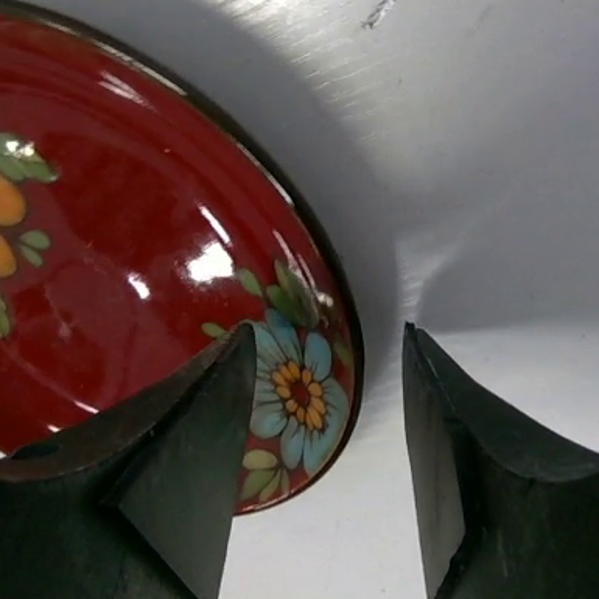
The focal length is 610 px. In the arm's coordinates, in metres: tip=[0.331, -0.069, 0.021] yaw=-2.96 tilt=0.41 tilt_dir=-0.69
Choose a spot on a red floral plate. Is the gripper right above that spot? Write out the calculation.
Red floral plate: pixel (61, 221)
Going straight down, the gripper lands at: (327, 342)
Gap right in the image ≈ -0.071 m
Gap up in the image ≈ 0.023 m
Image right, in the arm's axes = (cos(yaw), sin(yaw)) = (cos(-2.96), sin(-2.96)) = (-0.984, -0.181)
Image up, in the arm's axes = (-sin(yaw), cos(yaw)) = (0.181, -0.984)
Move = gap right * image right + gap up * image up = -0.071 * (-0.984, -0.181) + 0.023 * (0.181, -0.984) = (0.074, -0.010) m
Target = tip + move = (0.331, -0.069) + (0.074, -0.010) = (0.405, -0.079) m
Length of the move = sqrt(0.074^2 + (-0.010)^2) = 0.075 m
Lined up (within 0.02 m)? 0.075 >= 0.02, so no
